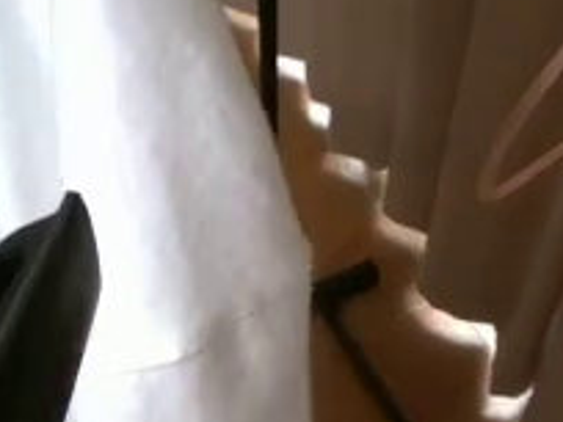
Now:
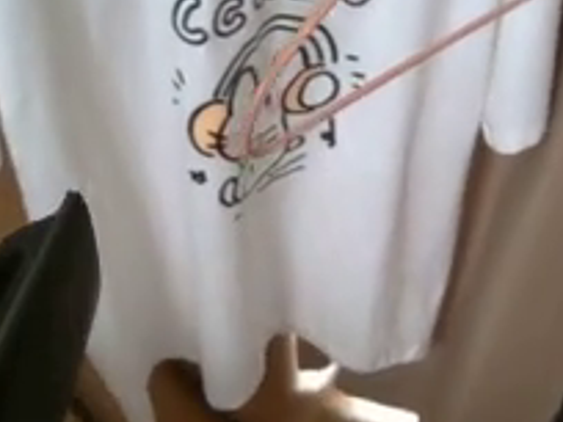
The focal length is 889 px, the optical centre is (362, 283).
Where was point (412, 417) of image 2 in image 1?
out of view
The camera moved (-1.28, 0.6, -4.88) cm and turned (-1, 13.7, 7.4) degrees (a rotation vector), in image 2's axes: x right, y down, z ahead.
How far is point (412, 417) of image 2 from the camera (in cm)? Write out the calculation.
In image 1: out of view, so can't triangulate
Estimated depth ≈ 142.2 cm
